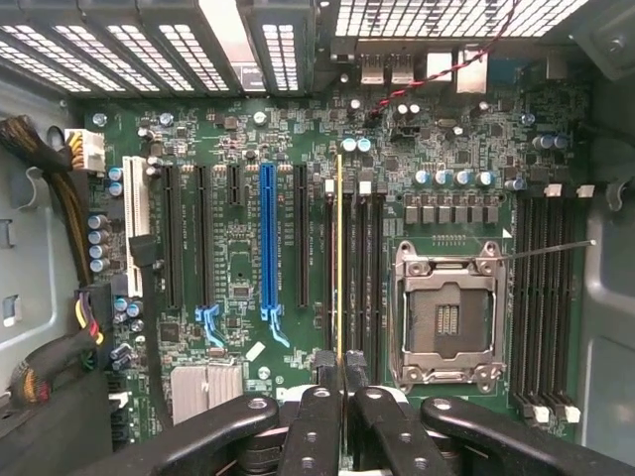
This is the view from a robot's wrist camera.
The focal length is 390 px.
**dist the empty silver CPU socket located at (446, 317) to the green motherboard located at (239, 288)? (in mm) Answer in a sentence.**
The segment joining the empty silver CPU socket located at (446, 317) and the green motherboard located at (239, 288) has a length of 137 mm.

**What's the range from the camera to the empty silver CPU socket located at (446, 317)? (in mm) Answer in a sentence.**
The camera is separated from the empty silver CPU socket located at (446, 317) by 256 mm.

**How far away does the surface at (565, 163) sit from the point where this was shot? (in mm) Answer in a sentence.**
The surface at (565, 163) has a depth from the camera of 252 mm.

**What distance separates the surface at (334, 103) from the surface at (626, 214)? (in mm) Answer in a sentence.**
Going straight from the surface at (334, 103) to the surface at (626, 214) covers 188 mm.

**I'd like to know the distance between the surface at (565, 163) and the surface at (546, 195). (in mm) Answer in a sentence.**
Going straight from the surface at (565, 163) to the surface at (546, 195) covers 34 mm.

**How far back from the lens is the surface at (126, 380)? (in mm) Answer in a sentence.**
The camera depth at the surface at (126, 380) is 258 mm.

